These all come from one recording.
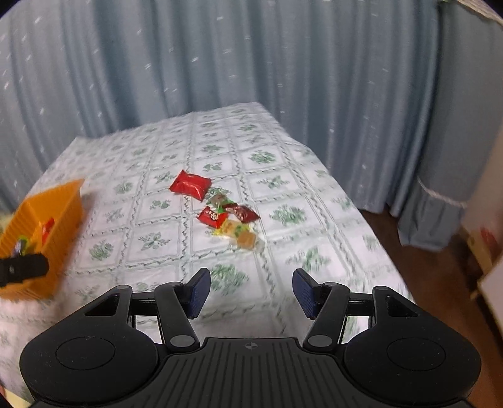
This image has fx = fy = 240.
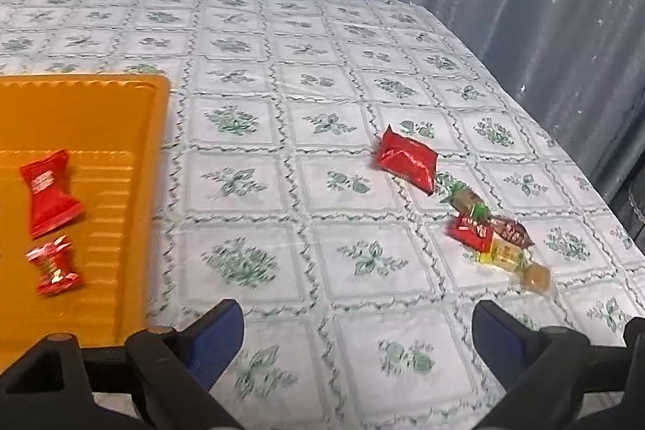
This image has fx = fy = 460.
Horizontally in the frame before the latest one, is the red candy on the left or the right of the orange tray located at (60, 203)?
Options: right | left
right
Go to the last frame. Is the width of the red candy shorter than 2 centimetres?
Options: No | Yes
No
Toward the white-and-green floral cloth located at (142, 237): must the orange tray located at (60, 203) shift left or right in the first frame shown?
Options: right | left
right
